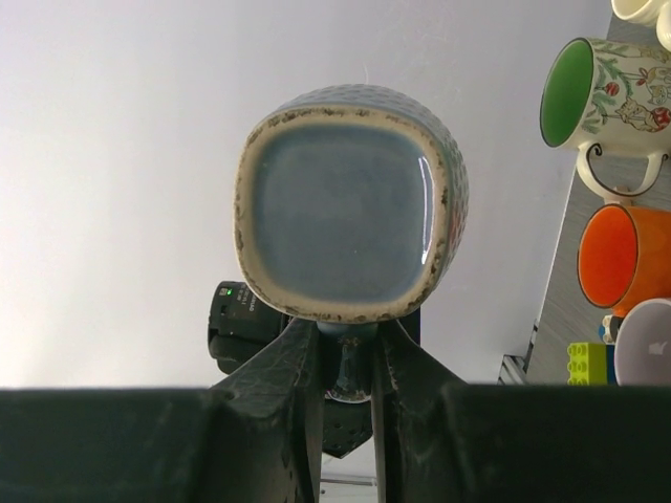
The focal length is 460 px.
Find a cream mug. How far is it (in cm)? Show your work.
Pixel: (627, 93)
Edge pixels: (595, 193), (643, 46)
Apparent size = sqrt((643 - 595)^2 + (193 - 46)^2) = 155 px
Actual size: about 13.1 cm
Distance = focal length * actual size / apparent size = 460 * 13.1 / 155 = 38.9 cm
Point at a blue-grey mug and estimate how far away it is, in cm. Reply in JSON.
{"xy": [352, 183], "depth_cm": 8.8}
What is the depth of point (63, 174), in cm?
69.6
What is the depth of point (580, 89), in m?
0.418
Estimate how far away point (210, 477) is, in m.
0.038
